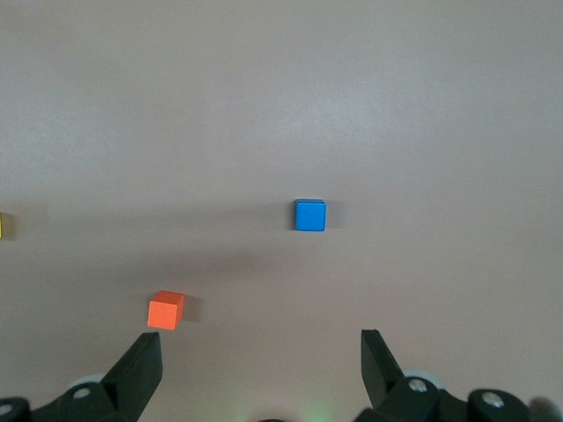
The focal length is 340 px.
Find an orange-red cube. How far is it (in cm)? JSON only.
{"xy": [167, 303], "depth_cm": 60.9}
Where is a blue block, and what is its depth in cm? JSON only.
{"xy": [310, 210], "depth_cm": 57.6}
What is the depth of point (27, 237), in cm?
63.3
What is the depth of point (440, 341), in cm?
66.9
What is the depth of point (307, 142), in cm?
60.6
